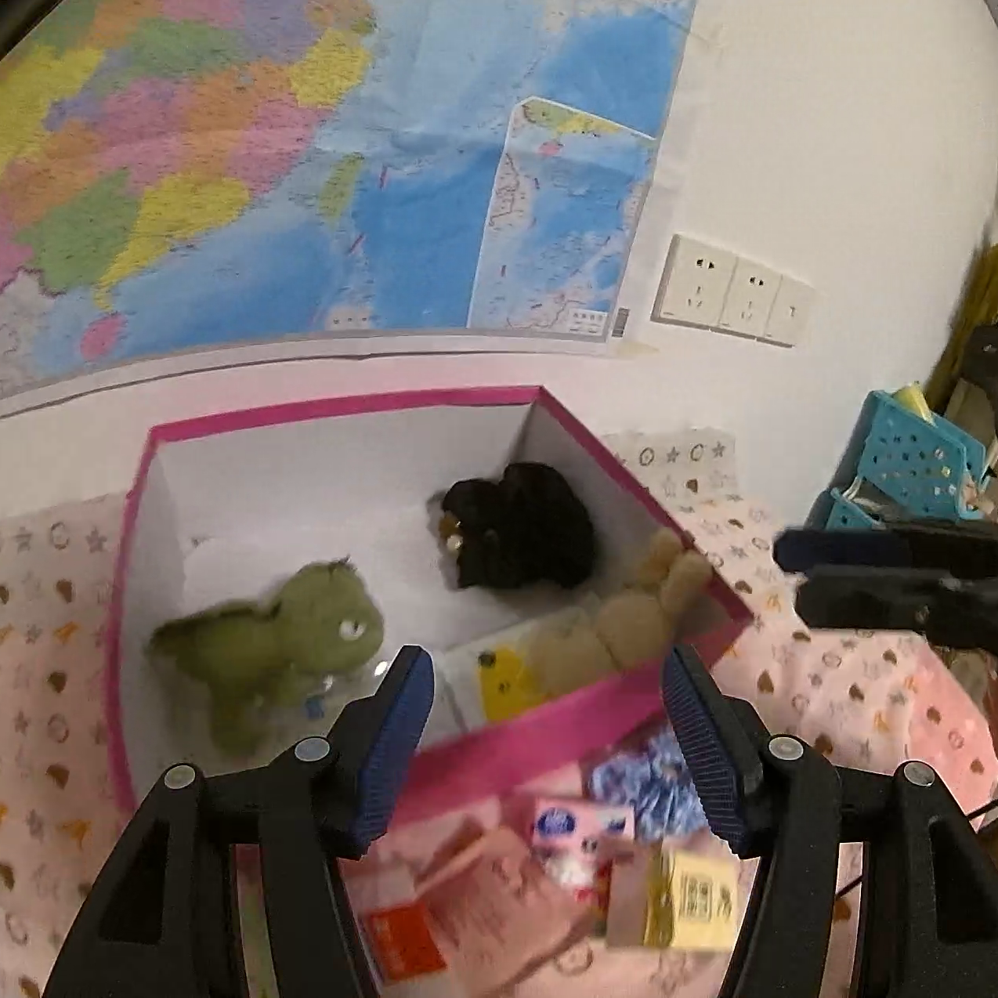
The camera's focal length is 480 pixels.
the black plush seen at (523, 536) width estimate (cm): 9.7
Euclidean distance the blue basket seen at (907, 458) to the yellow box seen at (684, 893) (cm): 81.8
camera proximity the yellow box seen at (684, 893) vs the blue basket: yellow box
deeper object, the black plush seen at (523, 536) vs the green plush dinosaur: black plush
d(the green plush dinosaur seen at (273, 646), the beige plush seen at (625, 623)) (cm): 18.5
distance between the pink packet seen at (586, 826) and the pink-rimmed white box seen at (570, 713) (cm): 7.5
